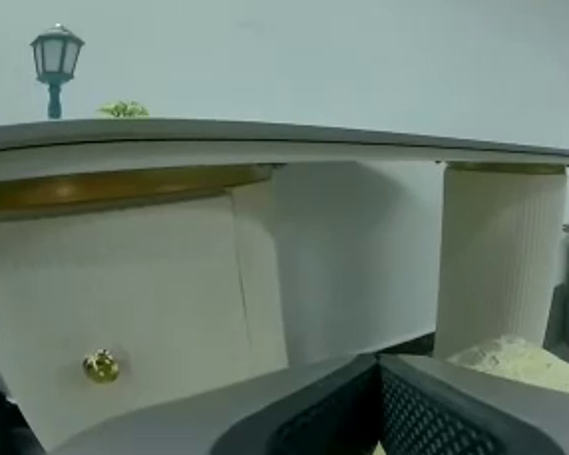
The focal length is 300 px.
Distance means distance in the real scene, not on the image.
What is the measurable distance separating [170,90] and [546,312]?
1.01m

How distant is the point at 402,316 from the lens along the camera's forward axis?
37.26 inches

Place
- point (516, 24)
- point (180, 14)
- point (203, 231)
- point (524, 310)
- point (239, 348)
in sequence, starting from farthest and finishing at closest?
point (516, 24) > point (180, 14) > point (524, 310) > point (239, 348) > point (203, 231)

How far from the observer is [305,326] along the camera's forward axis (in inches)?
34.58

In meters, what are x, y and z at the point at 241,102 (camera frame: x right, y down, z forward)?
(-0.113, -0.299, 0.717)

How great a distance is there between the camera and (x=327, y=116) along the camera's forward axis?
76.1cm

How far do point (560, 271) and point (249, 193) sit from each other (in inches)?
67.13

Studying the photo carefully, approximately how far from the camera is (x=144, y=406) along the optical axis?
24.5cm

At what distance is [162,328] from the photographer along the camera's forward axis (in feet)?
0.82

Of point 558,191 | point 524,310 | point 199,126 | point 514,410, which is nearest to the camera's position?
point 514,410

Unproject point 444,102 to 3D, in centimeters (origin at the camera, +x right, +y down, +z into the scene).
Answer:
(49.1, -40.8, 81.3)

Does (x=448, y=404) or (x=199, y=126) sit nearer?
(x=448, y=404)

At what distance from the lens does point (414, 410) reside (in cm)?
8.0

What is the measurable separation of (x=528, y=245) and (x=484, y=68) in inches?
29.38

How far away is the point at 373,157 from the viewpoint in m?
0.26

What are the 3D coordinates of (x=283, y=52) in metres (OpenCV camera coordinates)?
(-0.022, -0.438, 0.705)

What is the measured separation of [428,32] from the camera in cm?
75.1

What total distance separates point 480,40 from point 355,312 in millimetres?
1042

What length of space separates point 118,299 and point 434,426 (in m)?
0.23

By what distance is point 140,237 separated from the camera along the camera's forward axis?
23.0 centimetres

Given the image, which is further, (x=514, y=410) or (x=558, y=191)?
(x=558, y=191)

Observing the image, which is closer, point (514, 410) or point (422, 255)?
point (514, 410)

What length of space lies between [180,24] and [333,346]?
97.6 cm
